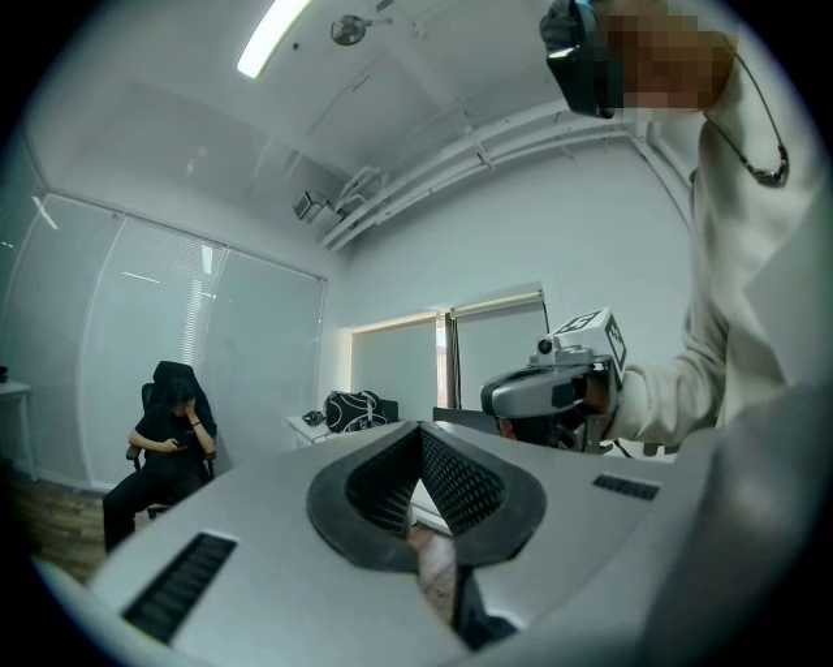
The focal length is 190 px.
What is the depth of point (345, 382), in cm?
226.8
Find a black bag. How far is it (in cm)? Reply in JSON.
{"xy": [354, 409], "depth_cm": 149.0}
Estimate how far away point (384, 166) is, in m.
1.947
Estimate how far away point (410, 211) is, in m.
1.977
